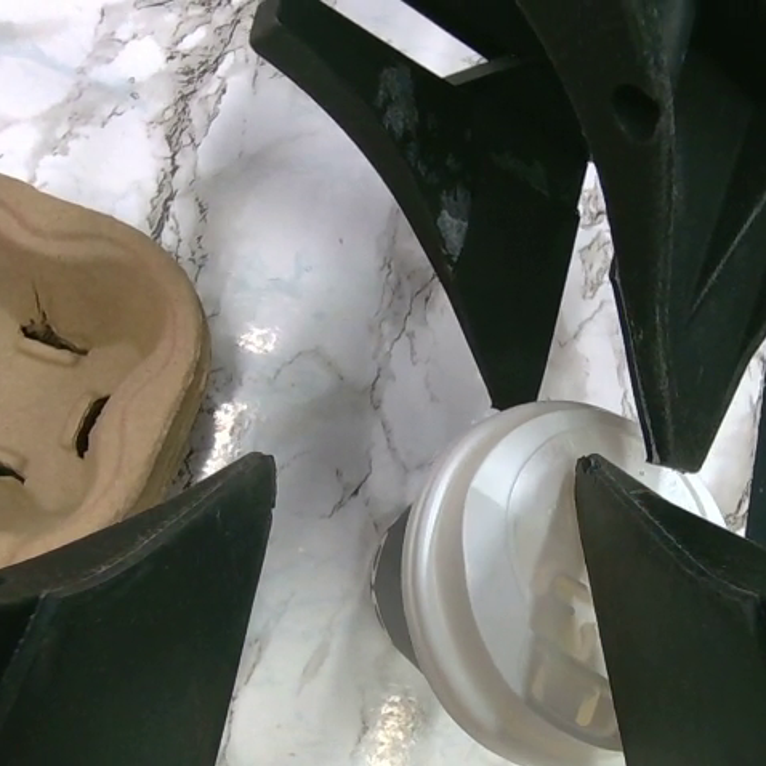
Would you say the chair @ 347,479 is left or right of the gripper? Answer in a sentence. I can't answer that: there isn't a chair in the photo.
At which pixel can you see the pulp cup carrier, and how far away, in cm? 29,401, 19.9 cm
